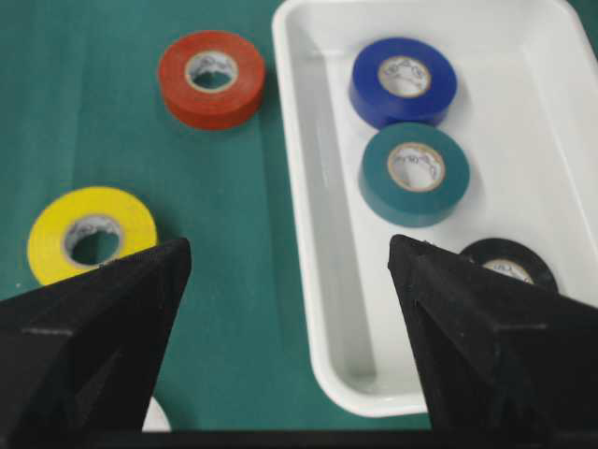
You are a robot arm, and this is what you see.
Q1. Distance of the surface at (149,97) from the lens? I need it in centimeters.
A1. Somewhere near 43.9 centimeters.

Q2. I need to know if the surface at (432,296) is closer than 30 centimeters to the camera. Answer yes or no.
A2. Yes.

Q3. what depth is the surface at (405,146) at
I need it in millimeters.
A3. I'd say 401 millimeters.

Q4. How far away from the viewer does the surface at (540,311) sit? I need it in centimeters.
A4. 9.6 centimeters from the camera.

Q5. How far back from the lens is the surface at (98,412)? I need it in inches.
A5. 4.6 inches, roughly.

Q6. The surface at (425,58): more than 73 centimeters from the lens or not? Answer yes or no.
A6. No.

